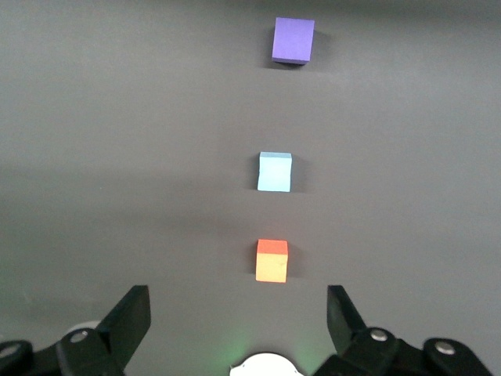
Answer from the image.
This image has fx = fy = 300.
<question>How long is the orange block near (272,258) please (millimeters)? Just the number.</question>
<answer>84</answer>
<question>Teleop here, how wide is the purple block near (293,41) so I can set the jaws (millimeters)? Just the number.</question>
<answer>60</answer>
